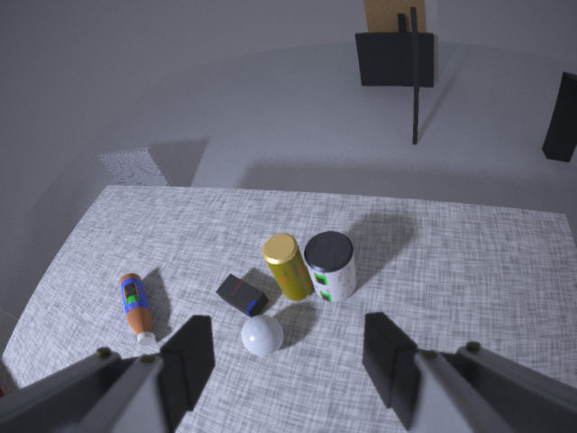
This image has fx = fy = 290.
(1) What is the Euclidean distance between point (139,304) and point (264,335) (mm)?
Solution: 284 millimeters.
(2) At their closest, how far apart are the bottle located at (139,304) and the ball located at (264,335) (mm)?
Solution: 192 millimeters.
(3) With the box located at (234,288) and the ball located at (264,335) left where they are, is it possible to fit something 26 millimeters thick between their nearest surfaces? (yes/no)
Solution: No.
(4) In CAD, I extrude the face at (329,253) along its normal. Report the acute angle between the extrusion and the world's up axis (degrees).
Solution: 0 deg.
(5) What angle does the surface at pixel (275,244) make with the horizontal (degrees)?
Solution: 0 deg.
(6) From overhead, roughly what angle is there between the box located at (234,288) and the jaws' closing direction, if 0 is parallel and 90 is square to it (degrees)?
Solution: 35 deg.
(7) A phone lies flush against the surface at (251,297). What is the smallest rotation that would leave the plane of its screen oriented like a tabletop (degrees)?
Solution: 1 deg.
